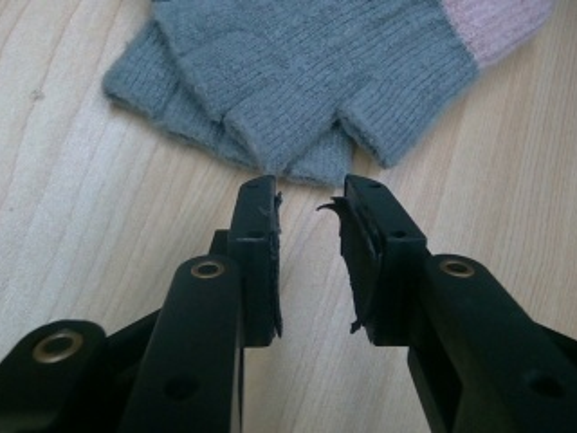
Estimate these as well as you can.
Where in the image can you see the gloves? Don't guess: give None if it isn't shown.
(309, 74)
